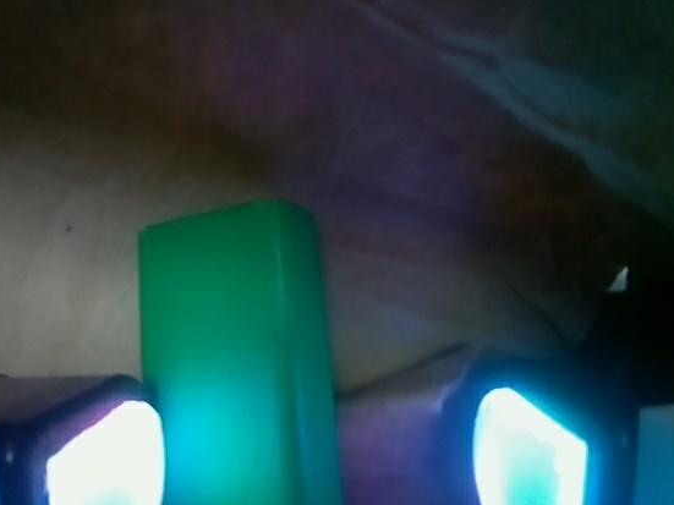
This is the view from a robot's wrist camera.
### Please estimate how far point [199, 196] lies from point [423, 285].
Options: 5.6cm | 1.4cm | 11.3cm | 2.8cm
5.6cm

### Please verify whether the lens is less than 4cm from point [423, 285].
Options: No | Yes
No

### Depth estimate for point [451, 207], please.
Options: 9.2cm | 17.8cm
9.2cm

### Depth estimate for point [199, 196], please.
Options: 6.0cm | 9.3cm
9.3cm

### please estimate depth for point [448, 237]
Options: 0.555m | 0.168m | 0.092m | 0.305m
0.092m

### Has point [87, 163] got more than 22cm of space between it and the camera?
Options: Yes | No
No

